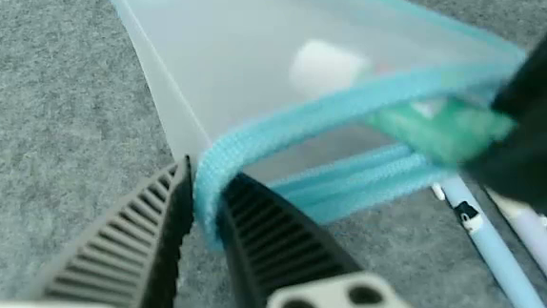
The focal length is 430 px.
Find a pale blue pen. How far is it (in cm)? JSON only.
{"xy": [496, 250], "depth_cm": 19.0}
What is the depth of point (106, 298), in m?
0.076
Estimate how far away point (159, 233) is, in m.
0.093
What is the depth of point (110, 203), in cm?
20.7
